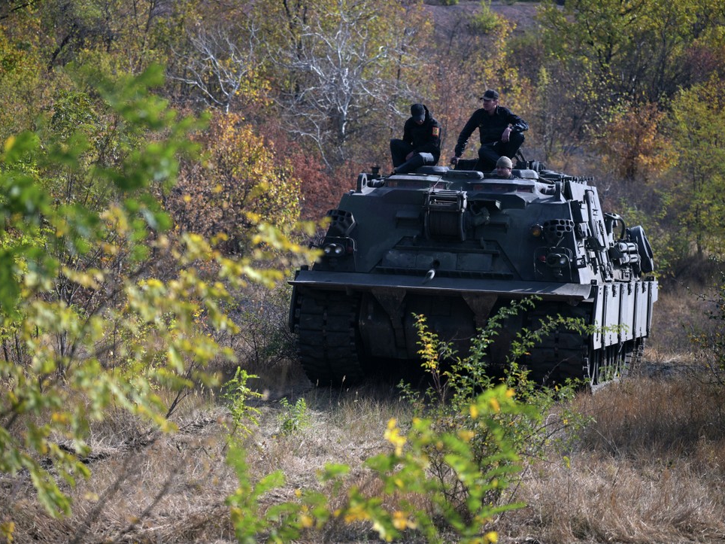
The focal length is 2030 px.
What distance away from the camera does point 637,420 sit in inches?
681

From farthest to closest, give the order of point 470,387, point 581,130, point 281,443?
point 581,130, point 281,443, point 470,387

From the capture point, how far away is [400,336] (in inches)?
794

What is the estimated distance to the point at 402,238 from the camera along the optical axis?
20671 millimetres

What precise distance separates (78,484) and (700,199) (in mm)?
34591

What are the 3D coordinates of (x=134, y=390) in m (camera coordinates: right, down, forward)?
(-0.79, 0.41, 7.03)

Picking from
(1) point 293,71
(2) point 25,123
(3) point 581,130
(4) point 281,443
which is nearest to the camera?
(4) point 281,443

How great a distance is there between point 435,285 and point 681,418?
300 centimetres

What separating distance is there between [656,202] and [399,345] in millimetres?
35708

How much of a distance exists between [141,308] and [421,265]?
13.2 m

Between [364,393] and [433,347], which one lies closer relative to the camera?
[433,347]

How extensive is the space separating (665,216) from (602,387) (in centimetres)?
3311

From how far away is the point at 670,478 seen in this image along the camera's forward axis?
14.1m

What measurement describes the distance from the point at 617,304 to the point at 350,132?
31.4 m

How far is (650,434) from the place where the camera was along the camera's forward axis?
1664cm

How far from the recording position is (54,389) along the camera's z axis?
23.1 feet

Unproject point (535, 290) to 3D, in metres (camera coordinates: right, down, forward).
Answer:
(1.62, 0.17, 19.01)

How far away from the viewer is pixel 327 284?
19610 mm

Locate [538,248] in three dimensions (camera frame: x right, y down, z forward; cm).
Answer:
(171, -23, 1973)

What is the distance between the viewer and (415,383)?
74.6ft

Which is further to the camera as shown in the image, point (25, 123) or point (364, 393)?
point (25, 123)

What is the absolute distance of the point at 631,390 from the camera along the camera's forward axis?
69.0 ft

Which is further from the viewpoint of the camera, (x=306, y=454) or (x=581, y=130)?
(x=581, y=130)
